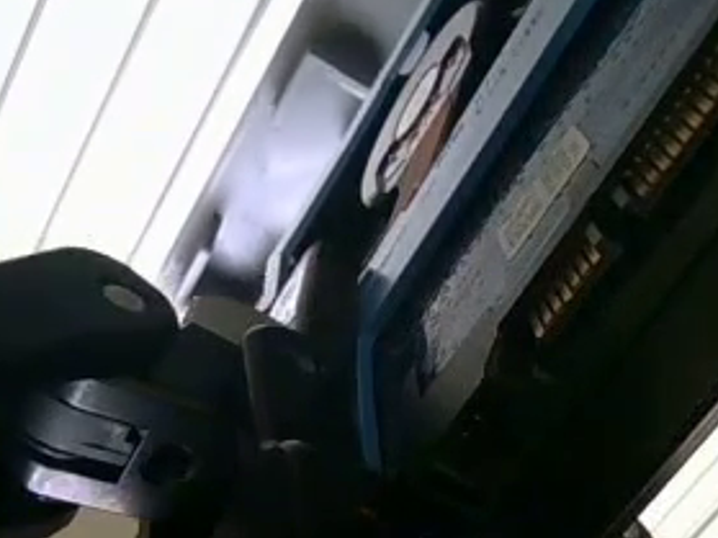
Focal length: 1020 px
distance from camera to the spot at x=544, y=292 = 4.2 inches
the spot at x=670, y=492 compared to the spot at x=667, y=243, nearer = the spot at x=667, y=243
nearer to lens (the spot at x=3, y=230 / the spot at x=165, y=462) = the spot at x=165, y=462
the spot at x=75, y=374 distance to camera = 4.0 inches
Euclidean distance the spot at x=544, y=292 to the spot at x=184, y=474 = 1.7 inches
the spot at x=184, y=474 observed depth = 4.3 inches
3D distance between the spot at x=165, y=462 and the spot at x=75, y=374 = 0.6 inches
